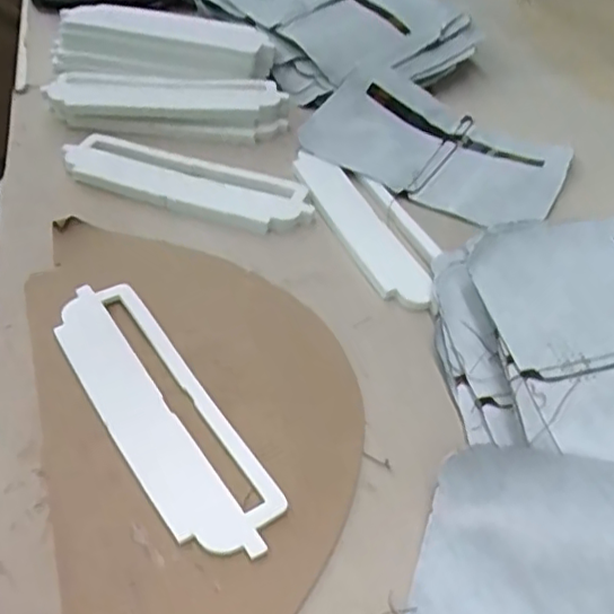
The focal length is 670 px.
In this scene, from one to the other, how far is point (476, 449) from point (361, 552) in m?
0.069

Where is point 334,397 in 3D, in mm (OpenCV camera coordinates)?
(15, 49, 362)

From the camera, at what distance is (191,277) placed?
0.425 metres

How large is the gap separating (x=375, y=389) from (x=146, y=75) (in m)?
0.289

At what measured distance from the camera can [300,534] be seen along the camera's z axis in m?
0.307

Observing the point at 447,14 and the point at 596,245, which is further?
the point at 447,14

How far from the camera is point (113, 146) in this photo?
19.62 inches

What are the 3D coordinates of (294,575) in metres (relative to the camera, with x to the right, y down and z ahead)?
(-0.006, 0.116, 0.292)

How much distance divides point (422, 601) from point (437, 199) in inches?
11.38

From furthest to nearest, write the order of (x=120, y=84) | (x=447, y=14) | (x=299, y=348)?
(x=447, y=14)
(x=120, y=84)
(x=299, y=348)

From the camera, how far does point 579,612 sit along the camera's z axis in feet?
0.898

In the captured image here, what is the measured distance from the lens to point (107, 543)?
301mm

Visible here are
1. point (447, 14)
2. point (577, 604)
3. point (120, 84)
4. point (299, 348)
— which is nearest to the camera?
point (577, 604)

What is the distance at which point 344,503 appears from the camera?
0.322m

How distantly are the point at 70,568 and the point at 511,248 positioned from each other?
28.2 centimetres

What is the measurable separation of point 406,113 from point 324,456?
12.67 inches

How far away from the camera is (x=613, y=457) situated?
29.1cm

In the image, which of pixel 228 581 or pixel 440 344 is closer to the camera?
pixel 228 581

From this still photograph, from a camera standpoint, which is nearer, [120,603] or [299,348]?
[120,603]

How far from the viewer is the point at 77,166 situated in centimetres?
48.9

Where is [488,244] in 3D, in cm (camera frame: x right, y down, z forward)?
(10.6, -3.7, 39.3)

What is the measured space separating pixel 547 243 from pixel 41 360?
0.979 feet

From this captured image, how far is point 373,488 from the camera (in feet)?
1.078
